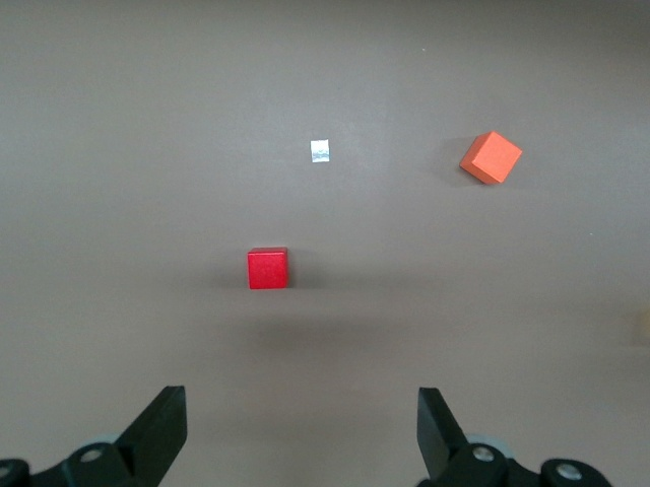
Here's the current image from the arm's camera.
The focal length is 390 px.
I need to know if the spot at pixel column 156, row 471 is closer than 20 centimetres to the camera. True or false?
True.
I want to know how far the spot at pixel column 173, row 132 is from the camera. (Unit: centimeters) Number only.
53.6
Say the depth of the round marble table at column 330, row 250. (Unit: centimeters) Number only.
Not visible.
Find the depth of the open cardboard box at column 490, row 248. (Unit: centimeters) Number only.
Open cardboard box not found.
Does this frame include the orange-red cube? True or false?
True.
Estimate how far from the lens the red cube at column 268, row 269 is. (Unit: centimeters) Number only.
51.7
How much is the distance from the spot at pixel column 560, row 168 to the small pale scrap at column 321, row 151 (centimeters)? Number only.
34.1
